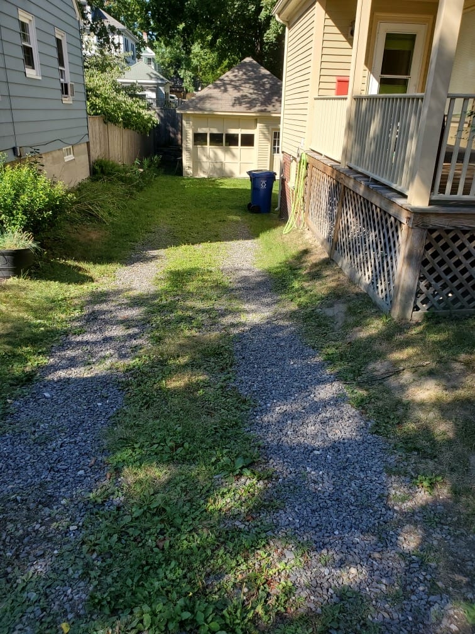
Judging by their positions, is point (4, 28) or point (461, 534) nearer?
point (461, 534)

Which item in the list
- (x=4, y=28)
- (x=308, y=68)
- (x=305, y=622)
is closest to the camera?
(x=305, y=622)

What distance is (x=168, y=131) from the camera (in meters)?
24.5

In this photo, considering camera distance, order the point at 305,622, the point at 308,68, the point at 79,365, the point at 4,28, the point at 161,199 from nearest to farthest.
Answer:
the point at 305,622
the point at 79,365
the point at 4,28
the point at 308,68
the point at 161,199

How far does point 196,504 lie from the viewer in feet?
9.68

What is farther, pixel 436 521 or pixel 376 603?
pixel 436 521

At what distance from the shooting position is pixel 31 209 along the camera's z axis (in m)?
6.62

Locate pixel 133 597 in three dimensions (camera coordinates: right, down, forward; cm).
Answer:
(-52, 141, 236)

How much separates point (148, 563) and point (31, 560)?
25.3 inches

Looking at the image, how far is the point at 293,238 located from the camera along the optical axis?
956cm

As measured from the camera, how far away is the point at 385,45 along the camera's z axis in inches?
351

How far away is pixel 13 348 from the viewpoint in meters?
4.79

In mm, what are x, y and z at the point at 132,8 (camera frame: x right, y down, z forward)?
(-5138, -15135, 23031)

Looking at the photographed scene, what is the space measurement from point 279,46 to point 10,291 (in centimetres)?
2490

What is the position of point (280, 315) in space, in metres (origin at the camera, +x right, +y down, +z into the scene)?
(0.55, -0.02, 6.03)

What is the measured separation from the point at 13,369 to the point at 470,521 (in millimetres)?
3934

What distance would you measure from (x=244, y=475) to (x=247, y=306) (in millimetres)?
3367

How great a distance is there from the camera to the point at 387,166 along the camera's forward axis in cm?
550

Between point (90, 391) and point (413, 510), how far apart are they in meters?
2.79

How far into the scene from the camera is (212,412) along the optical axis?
3900mm

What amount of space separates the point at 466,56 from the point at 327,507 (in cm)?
930

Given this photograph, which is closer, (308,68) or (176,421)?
(176,421)

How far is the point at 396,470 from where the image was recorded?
3.25m
